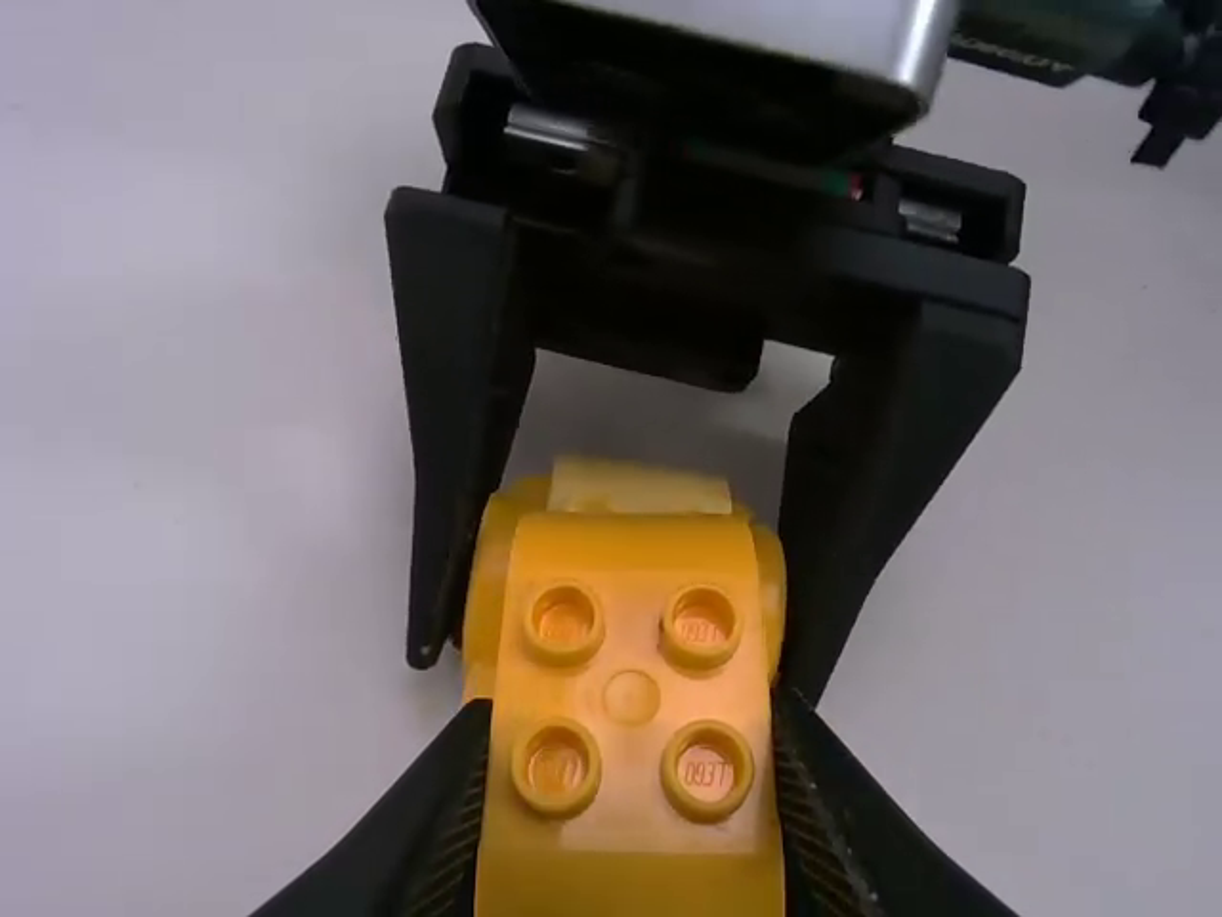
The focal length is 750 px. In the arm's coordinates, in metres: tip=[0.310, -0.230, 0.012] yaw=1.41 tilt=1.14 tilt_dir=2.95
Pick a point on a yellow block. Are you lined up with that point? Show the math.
Yellow block: at (621, 640)
Going straight down, the gripper lands at: (631, 736)
Offset right in the image ~ -0.002 m
Offset up in the image ~ 0.007 m
Image right, in the arm's axes = (cos(yaw), sin(yaw)) = (cos(1.41), sin(1.41)) = (0.160, 0.987)
Image up, in the arm's axes = (-sin(yaw), cos(yaw)) = (-0.987, 0.160)
Move = offset right * image right + offset up * image up = -0.002 * (0.160, 0.987) + 0.007 * (-0.987, 0.160) = (-0.007, -0.001) m
Target = tip + move = (0.310, -0.230) + (-0.007, -0.001) = (0.303, -0.231) m
Length of the move = sqrt((-0.007)**2 + (-0.001)**2) = 0.007 m
Lined up (within 0.02 m)? 0.007 < 0.02, so yes
